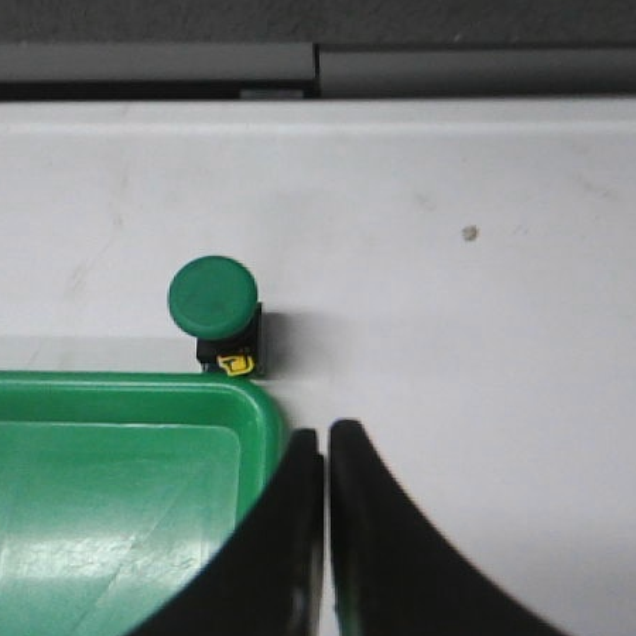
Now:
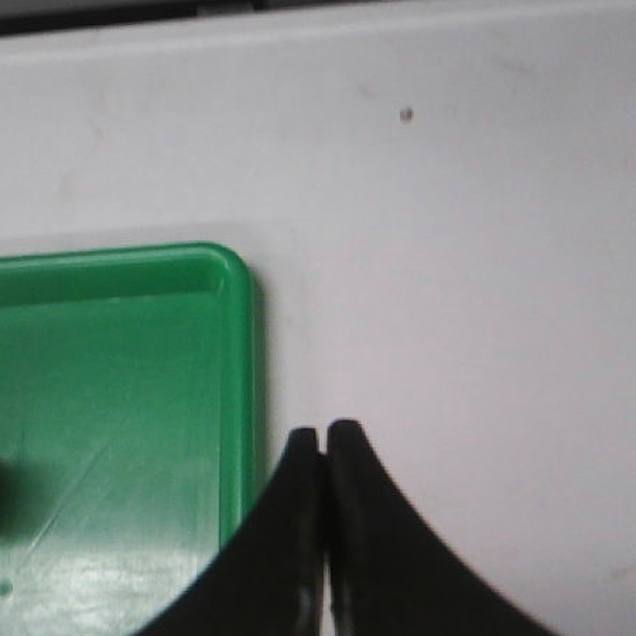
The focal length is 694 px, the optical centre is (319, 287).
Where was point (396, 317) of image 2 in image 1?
[444, 485]
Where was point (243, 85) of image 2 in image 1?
[286, 181]
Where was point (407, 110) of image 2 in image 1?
[471, 230]
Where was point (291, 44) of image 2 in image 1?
[344, 139]
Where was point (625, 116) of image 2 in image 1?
out of view
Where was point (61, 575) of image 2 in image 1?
out of view
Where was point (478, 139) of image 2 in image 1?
[550, 271]
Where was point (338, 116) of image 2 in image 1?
[390, 228]
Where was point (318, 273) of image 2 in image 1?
[355, 419]
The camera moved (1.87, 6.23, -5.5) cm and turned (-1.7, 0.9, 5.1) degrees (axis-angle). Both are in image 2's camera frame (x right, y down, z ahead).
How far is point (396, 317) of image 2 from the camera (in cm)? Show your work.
Same point in image 1: (444, 485)
Lens distortion: small
Corrected for the turn = (444, 485) rotated by (1.7, -0.9, -5.1) degrees = (448, 451)
Shift in y = 451 - 317 = 134 px
Pixels from centre = 451 - 287 = 164 px
Depth = (focal length * move down - pixels from centre * move ahead) / shift = (694 * 6.23 - 164 * (-5.5)) / 134 = (4323.62 - (-902)) / 134 = 5225.62 / 134 = 39.0 cm
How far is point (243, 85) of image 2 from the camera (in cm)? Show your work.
Same point in image 1: (286, 181)
Lens distortion: small
Corrected for the turn = (286, 181) rotated by (1.7, -0.9, -5.1) degrees = (265, 164)
Shift in y = 164 - 85 = 79 px
Pixels from centre = 164 - 287 = -123 px
Depth = (focal length * move down - pixels from centre * move ahead) / shift = (694 * 6.23 - (-123) * (-5.5)) / 79 = (4323.62 - 676.5) / 79 = 3647.12 / 79 = 46.2 cm
